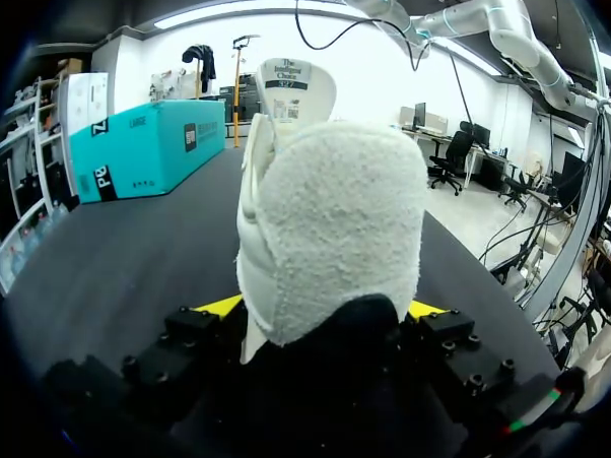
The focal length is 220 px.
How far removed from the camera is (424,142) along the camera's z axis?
2.997 m

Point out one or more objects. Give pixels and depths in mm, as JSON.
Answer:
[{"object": "shoe", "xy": [327, 230], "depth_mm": 56}]

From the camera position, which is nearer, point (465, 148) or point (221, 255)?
point (221, 255)

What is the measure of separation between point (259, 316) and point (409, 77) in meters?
3.844

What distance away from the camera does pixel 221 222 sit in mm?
233

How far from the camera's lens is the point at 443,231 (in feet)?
0.768

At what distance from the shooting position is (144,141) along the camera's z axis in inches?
9.76

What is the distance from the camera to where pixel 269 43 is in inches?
82.52

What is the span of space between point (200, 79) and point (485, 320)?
113.04 inches

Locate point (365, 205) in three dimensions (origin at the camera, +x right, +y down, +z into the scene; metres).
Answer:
(0.015, -0.006, 0.053)

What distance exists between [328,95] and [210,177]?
0.310m

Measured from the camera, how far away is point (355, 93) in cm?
265.0

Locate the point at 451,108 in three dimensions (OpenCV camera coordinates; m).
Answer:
(2.628, -2.205, 2.759)

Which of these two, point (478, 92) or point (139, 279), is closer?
point (139, 279)

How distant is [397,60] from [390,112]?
939 mm

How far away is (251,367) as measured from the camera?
9.4 centimetres

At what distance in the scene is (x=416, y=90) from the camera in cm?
262.5

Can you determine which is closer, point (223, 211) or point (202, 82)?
point (223, 211)
